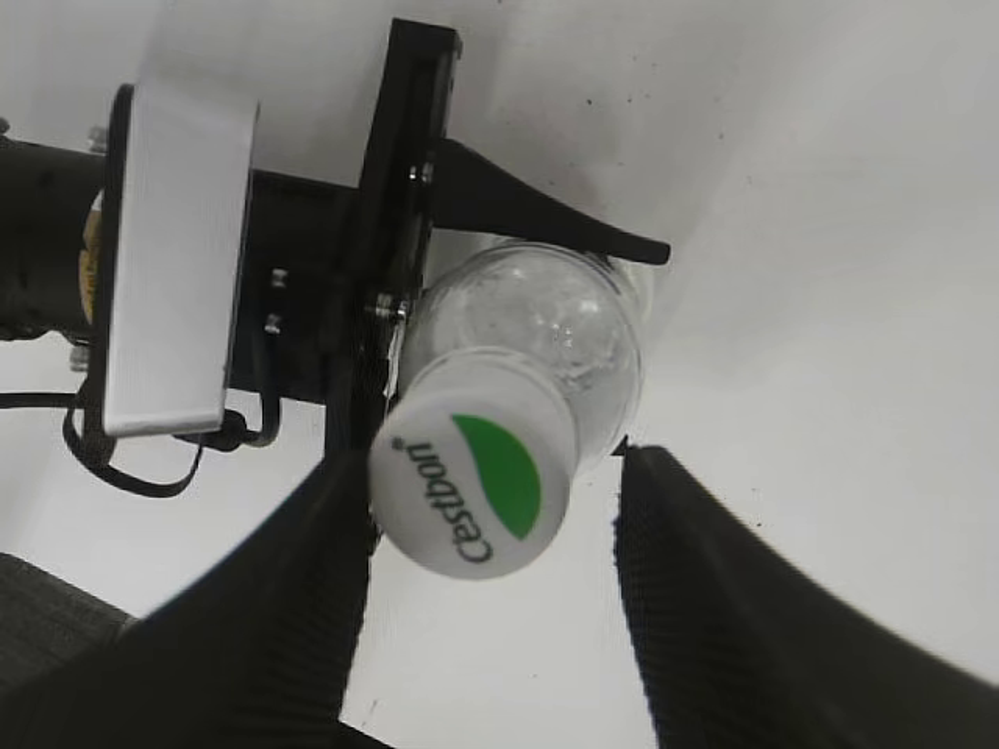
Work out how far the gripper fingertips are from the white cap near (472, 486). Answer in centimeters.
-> 0.9 centimeters
